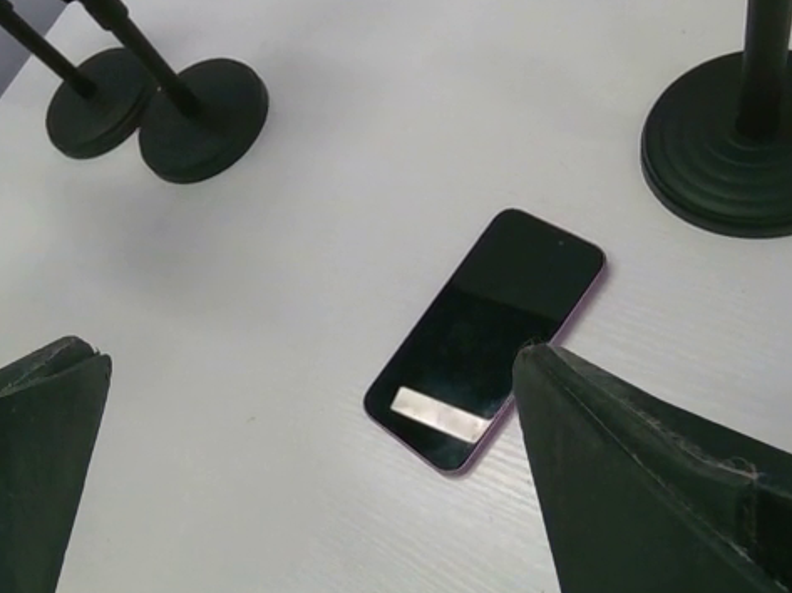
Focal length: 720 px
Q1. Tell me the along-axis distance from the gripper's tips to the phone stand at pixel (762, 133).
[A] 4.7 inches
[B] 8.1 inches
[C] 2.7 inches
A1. B

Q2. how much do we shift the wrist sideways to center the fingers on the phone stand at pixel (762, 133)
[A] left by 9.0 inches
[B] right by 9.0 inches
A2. B

